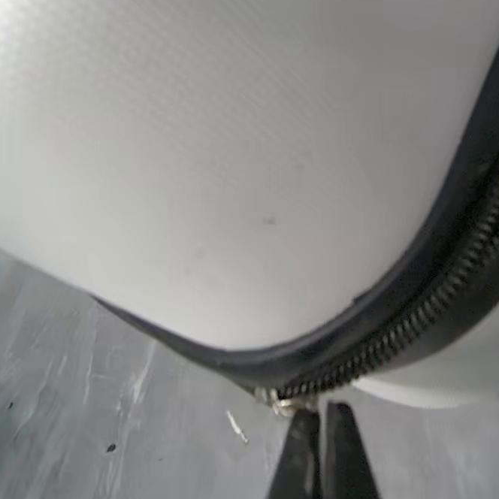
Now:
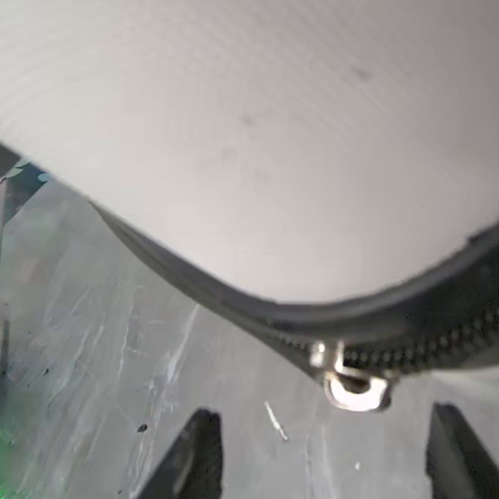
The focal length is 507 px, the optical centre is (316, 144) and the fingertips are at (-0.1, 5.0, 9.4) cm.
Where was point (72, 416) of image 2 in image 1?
[39, 445]
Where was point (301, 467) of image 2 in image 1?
[261, 465]
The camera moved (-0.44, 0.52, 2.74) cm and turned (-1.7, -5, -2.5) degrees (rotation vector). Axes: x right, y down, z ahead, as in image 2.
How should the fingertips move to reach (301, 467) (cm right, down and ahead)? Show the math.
Match in image 1: (261, 465)
Lens distortion: small, but non-square pixels can throw off triangulation
Estimated depth ≈ 18.7 cm
Right of the camera ≈ -0.6 cm
Down from the camera ≈ 11.3 cm
Offset = (right, down, depth) − fingertips = (-0.6, 11.3, 18.7) − (-0.1, 5.0, 9.4) = (-0.5, 6.3, 9.3) cm
Between the fingers? no
